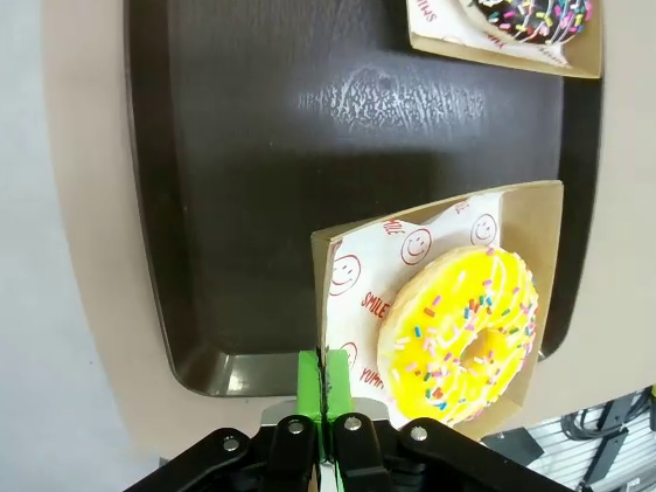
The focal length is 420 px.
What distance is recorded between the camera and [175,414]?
0.306 meters

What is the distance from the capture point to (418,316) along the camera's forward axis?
6.90 inches

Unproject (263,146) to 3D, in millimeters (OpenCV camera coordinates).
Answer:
(-37, -57, 238)

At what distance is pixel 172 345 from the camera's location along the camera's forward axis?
254mm

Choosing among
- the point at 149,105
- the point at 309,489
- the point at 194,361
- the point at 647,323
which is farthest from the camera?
the point at 647,323

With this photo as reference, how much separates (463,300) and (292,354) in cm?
14.8

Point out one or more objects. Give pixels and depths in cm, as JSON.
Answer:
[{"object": "yellow donut", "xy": [466, 334], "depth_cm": 18.6}, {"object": "box", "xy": [528, 210], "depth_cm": 20.2}]

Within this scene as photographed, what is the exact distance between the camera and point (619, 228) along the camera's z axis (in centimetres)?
28.6

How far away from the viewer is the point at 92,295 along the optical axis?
264 mm

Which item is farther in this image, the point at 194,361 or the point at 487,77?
the point at 194,361

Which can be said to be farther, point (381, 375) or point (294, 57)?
point (294, 57)

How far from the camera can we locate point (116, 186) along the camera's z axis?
0.240 m

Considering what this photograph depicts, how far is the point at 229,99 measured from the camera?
226mm

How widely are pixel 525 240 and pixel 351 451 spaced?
6.25 inches

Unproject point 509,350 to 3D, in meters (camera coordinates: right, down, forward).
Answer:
(0.095, 0.054, 0.202)

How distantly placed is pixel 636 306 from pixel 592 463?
0.543 meters

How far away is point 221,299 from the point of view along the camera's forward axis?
0.886 feet

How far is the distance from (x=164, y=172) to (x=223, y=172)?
0.035 meters
